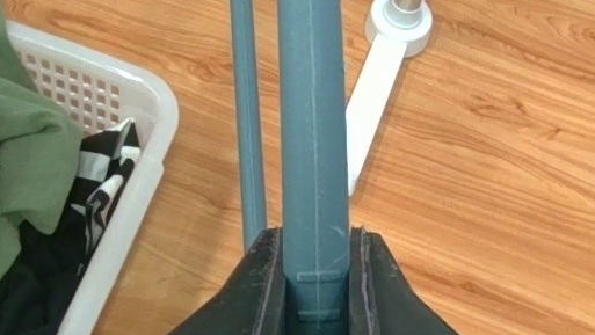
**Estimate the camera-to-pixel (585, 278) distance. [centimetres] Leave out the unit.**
59.6

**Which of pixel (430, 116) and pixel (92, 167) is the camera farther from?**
pixel (430, 116)

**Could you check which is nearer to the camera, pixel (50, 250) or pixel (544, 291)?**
pixel (50, 250)

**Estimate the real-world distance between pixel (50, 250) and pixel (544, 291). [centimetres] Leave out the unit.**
37.4

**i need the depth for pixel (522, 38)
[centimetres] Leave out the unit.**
70.3

